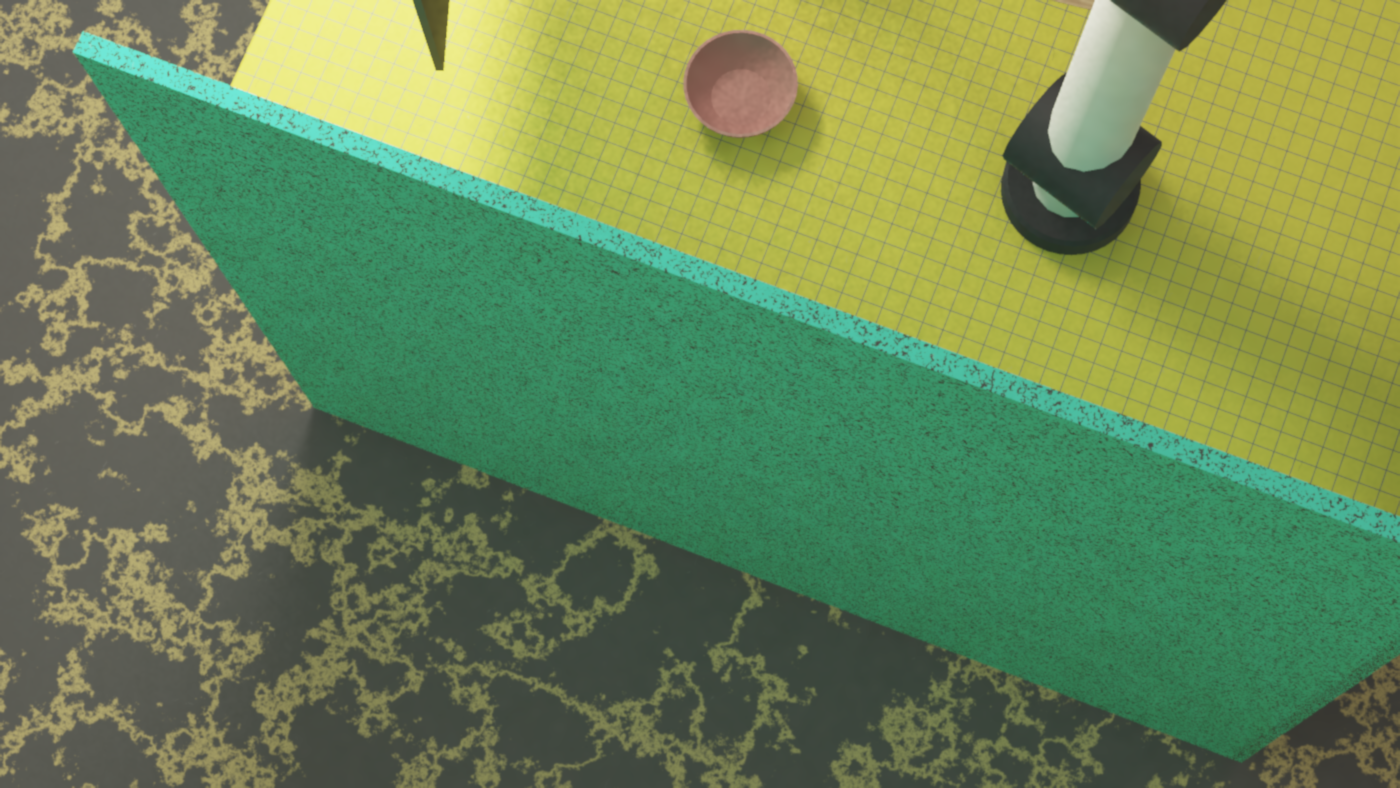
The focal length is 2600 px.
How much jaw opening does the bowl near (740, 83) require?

Just about 0.11 metres.

